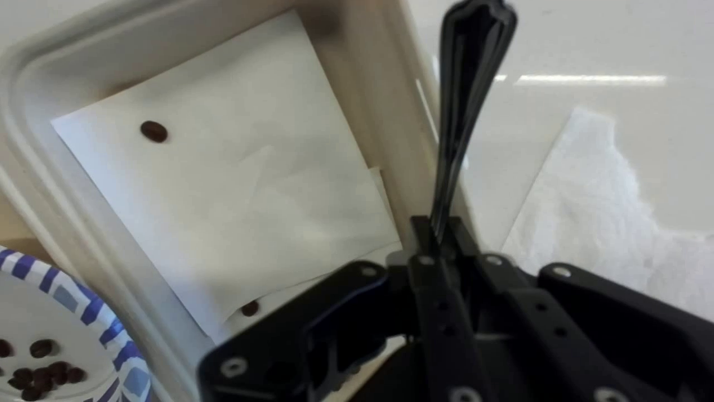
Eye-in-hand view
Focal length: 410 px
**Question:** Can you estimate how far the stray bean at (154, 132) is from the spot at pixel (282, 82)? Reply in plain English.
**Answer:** As the crow flies, the spot at pixel (282, 82) to the stray bean at (154, 132) is 6.5 cm.

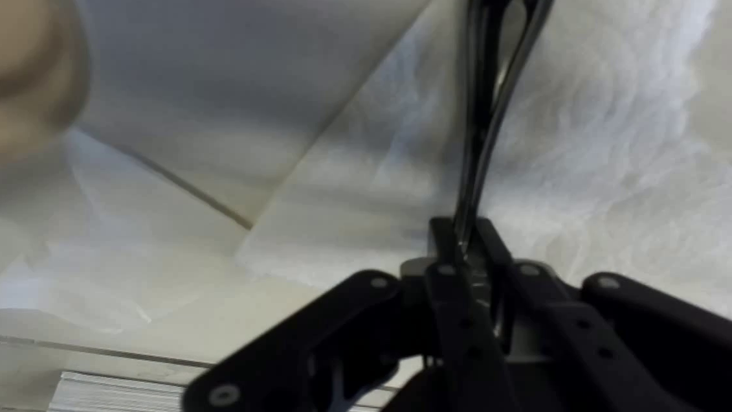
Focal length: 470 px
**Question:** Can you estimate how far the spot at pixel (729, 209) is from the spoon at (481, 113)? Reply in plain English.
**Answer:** As the crow flies, the spoon at (481, 113) to the spot at pixel (729, 209) is 10.1 cm.

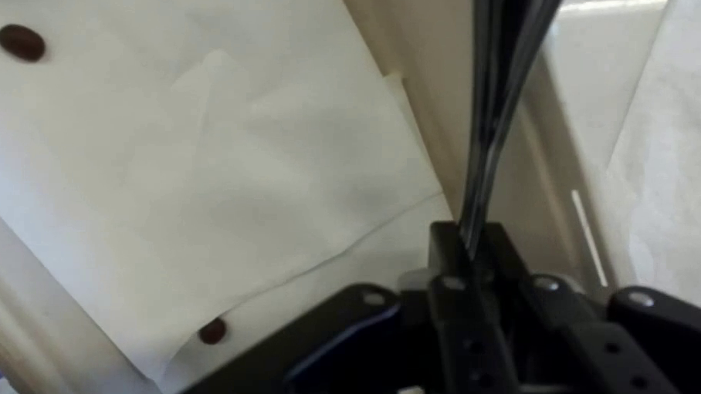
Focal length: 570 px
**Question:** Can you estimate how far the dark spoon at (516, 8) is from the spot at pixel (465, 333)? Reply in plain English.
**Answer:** As the crow flies, the spot at pixel (465, 333) to the dark spoon at (516, 8) is 6.6 cm.

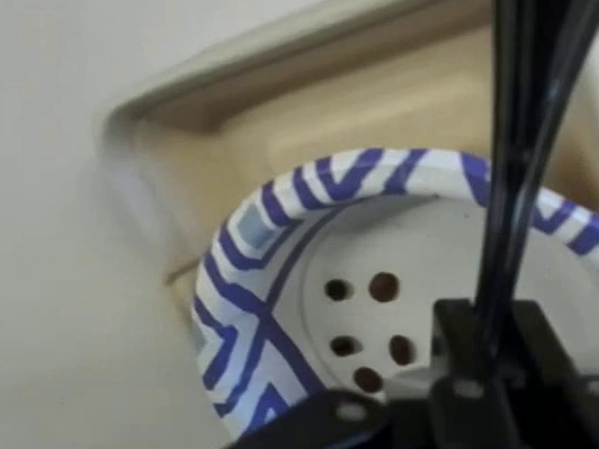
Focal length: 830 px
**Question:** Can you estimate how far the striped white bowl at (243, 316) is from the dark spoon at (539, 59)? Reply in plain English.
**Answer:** As the crow flies, the dark spoon at (539, 59) to the striped white bowl at (243, 316) is 14.8 cm.

